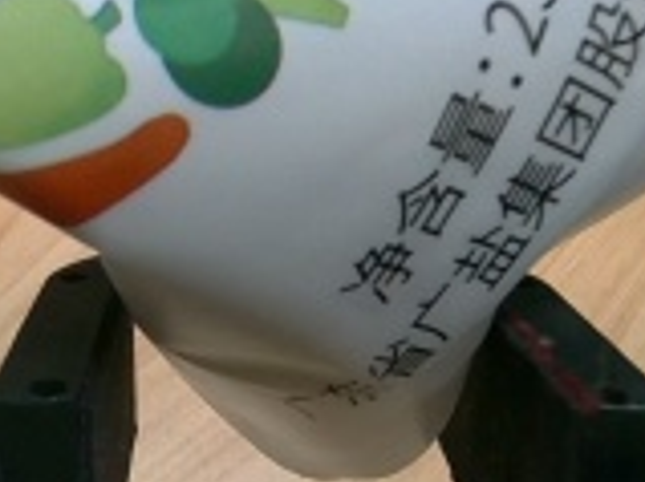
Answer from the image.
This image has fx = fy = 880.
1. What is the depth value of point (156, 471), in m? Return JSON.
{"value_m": 0.186}
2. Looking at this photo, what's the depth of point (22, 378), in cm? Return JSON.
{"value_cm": 6.8}
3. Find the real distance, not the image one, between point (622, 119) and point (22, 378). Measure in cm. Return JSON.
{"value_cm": 5.1}
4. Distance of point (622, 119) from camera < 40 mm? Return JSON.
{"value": false}
